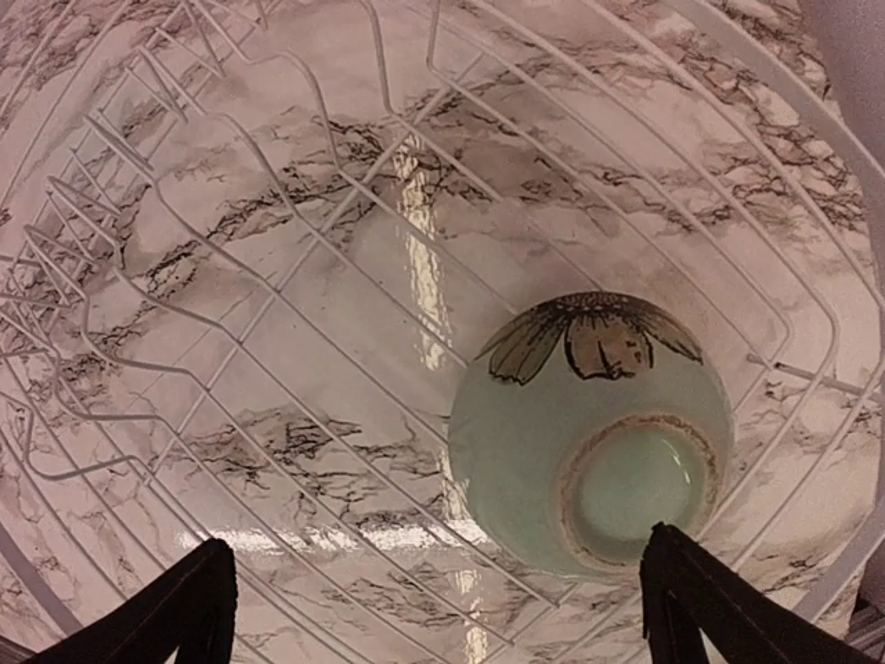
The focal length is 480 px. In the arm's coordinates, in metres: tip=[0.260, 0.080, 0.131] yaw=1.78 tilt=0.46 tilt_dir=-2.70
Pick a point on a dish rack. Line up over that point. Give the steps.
Dish rack: at (72, 245)
Where the gripper would land: (456, 474)
Error right in the image ≈ -0.244 m
Error up in the image ≈ 0.107 m
Image right, in the arm's axes = (cos(yaw), sin(yaw)) = (cos(1.78), sin(1.78)) = (-0.208, 0.978)
Image up, in the arm's axes = (-sin(yaw), cos(yaw)) = (-0.978, -0.208)
Move = error right · image right + error up · image up = -0.244 · (-0.208, 0.978) + 0.107 · (-0.978, -0.208) = (-0.054, -0.261) m
Target = tip + move = (0.260, 0.080) + (-0.054, -0.261) = (0.206, -0.181) m
Length of the move = √((-0.054)² + (-0.261)²) = 0.267 m
Lined up before the move (within 0.02 m)? 0.267 ≥ 0.02, so no
